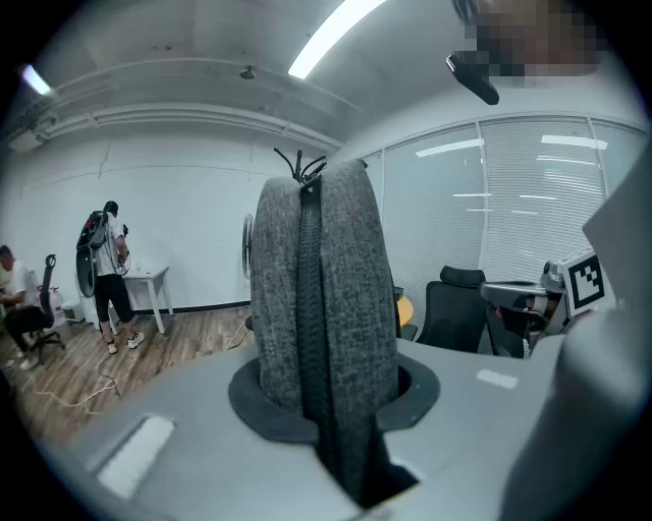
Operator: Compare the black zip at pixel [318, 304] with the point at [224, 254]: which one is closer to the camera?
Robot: The closer one is the black zip at pixel [318, 304].
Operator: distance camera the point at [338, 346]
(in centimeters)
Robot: 6.3 centimeters.
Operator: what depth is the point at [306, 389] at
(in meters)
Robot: I'd say 0.063 meters.
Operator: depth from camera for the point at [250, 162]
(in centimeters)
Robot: 194.9 centimeters.
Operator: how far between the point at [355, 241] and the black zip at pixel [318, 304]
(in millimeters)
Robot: About 34 millimeters apart.
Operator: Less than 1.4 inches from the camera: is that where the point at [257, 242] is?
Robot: no
